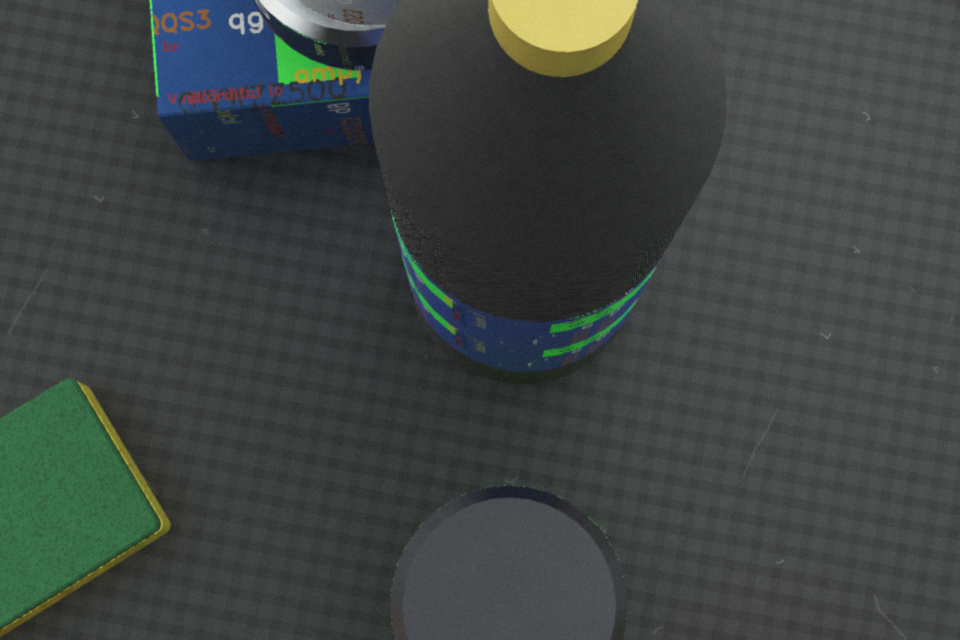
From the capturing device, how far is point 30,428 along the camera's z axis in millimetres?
585

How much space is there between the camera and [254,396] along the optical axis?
61.2 cm

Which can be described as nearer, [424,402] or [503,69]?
[503,69]

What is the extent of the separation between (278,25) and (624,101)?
0.231 m

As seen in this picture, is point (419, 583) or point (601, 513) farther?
point (601, 513)

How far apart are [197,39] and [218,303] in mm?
106

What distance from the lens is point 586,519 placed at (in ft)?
1.633

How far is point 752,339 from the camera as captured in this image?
2.018 feet

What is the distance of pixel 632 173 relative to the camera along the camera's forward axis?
36.2 centimetres

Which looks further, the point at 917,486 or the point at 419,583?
the point at 917,486

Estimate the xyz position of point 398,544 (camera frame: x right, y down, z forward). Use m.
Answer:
(-0.031, 0.085, 0.603)

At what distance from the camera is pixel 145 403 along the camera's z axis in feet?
2.005

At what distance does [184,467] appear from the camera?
1.992 ft

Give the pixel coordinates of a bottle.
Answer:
(540, 166)

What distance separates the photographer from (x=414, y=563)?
0.493 metres

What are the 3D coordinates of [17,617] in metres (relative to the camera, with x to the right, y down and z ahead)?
(-0.168, 0.108, 0.575)

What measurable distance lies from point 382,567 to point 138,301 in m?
0.140

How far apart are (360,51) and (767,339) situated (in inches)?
7.72
